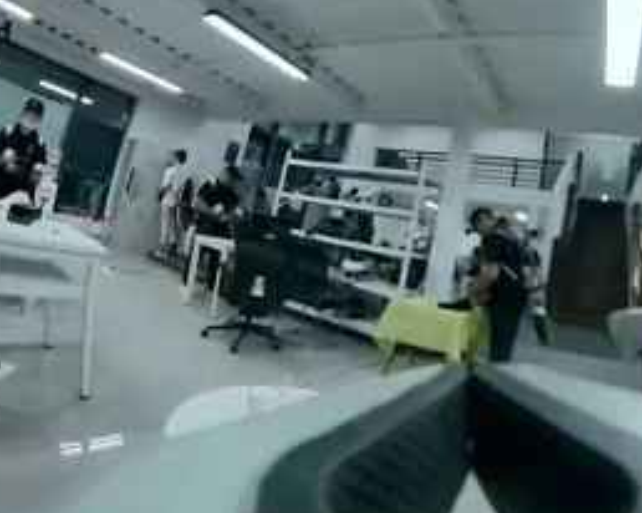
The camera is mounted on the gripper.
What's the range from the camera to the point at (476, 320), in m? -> 2.986 meters.
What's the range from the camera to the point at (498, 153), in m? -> 4.379 meters.
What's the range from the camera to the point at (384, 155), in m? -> 4.259 meters.
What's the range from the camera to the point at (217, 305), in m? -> 4.467 meters.
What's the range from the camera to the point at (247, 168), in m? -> 5.527 meters.
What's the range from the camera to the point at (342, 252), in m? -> 4.461 meters.
